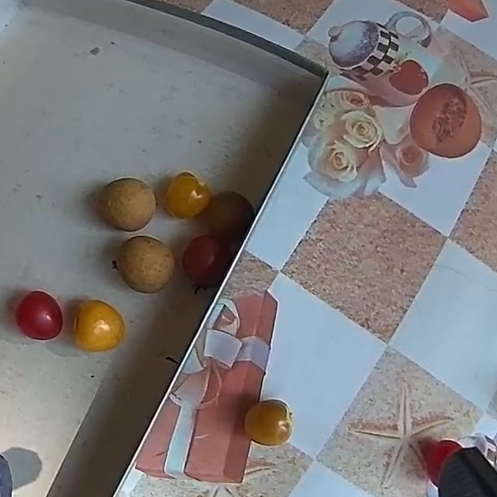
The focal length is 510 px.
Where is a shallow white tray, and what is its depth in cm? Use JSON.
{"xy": [62, 88], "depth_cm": 26.3}
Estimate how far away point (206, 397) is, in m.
0.241
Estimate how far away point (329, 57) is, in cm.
26.8
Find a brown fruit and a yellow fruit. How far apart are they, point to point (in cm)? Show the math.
Brown fruit: at (145, 264), depth ≈ 22.5 cm
Yellow fruit: at (99, 328), depth ≈ 22.4 cm
Difference in the image plane ≈ 3.5 cm
Depth difference = 22.5 − 22.4 = 0.1 cm
Distance = √(difference in the image plane² + depth difference²) = √(3.5² + 0.1²) = 3.5 cm
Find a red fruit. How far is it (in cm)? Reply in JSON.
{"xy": [39, 316], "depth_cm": 22.7}
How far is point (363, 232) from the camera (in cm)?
25.1
